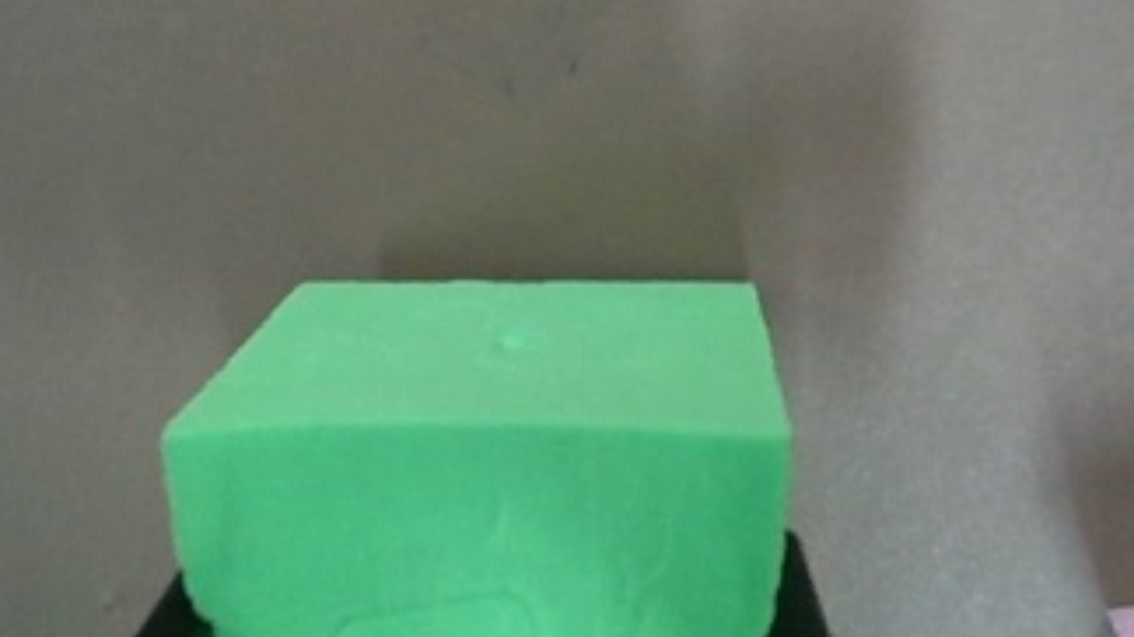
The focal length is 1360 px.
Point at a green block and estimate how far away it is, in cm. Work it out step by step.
Pixel: (477, 512)
Edges: (215, 621), (768, 621)
Size in pixels = 768 − 215 = 553 px
True size ≈ 5.2 cm
Distance = focal length × true size ÷ size in pixels = 1360 × 5.2 ÷ 553 = 12.8 cm
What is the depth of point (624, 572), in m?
0.13
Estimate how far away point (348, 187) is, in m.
0.19
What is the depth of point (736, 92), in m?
0.18
